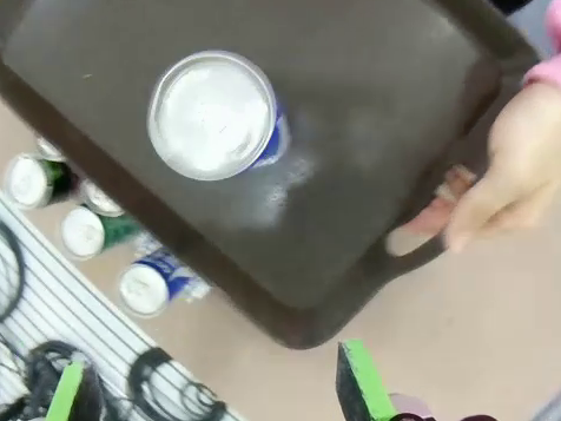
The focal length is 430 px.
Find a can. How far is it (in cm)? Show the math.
Pixel: (153, 281)
Edge pixels: (132, 264), (169, 301)
Span in the image = √((169 − 132)² + (301 − 264)²) = 52 px
Actual span ≈ 4.7 cm
Distance = focal length × actual span ÷ span in the image = 430 × 4.7 ÷ 52 = 38.9 cm
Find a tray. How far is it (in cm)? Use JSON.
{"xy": [393, 66], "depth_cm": 30.8}
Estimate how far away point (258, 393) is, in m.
0.539
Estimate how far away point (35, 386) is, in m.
0.736
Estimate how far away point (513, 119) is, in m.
0.212
